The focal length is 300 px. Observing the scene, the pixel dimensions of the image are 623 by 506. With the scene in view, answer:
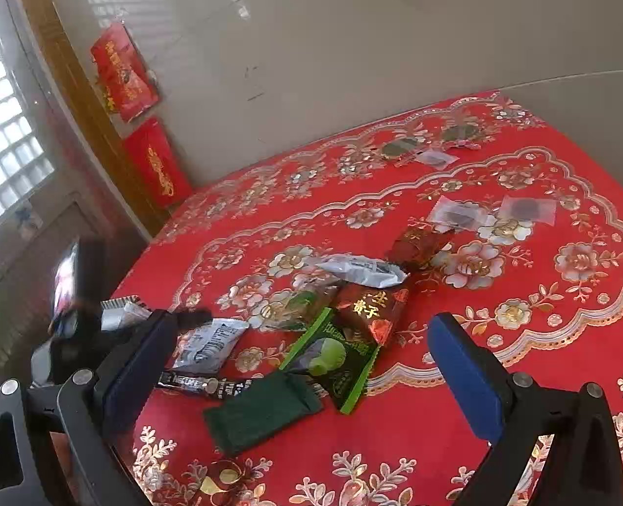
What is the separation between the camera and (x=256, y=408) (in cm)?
21.9

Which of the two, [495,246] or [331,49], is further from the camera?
[331,49]

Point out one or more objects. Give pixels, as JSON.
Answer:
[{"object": "red floral table", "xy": [559, 354]}]

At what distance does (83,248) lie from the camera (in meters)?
0.191

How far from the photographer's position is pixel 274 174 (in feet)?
2.043

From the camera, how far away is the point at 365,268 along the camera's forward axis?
0.236m

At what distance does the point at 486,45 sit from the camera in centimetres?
46.1

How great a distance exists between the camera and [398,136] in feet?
1.707

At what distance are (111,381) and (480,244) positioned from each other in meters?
0.293

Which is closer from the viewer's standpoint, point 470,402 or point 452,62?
point 470,402

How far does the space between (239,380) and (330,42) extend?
0.639m

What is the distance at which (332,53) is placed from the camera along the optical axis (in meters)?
0.548

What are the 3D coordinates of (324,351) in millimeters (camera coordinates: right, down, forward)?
(9, 70, 207)

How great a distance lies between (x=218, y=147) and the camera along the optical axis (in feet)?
2.409

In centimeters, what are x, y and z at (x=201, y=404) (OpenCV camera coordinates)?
(-10.3, 14.7, 25.0)

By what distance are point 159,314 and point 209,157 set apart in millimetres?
746

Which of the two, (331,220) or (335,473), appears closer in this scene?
(335,473)

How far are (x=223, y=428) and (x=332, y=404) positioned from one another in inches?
3.69
